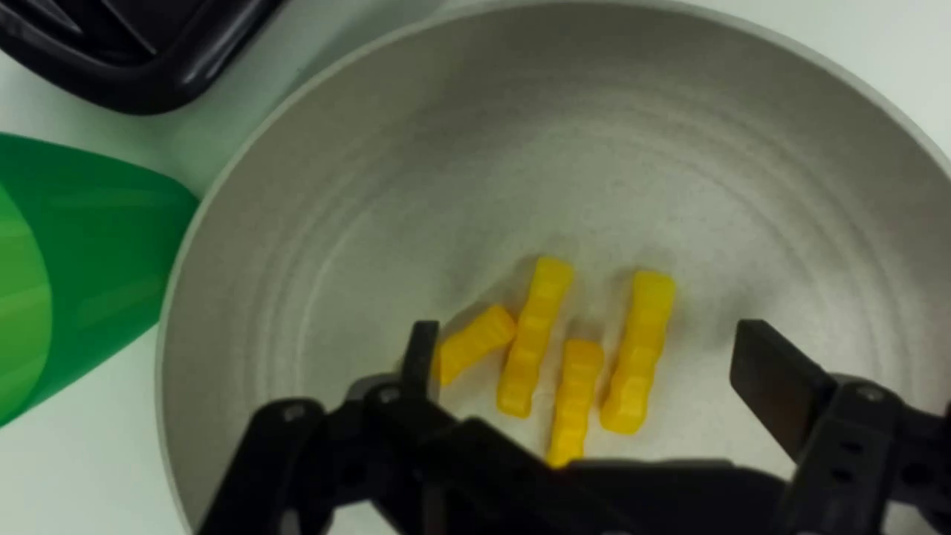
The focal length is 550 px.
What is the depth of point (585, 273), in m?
0.179
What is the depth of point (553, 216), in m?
0.176
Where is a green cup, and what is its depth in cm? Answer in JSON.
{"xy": [103, 252], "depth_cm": 14.5}
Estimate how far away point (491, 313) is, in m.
0.181
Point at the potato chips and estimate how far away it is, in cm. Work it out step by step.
Pixel: (536, 337)
Edge pixels: (508, 414), (557, 259)
Span in the image = √((557 - 508)² + (414 - 259)²) = 163 px
Actual span ≈ 5.3 cm
Distance = focal length · actual span / span in the image = 550 · 5.3 / 163 = 17.9 cm
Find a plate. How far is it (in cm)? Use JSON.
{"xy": [476, 171], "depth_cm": 17.6}
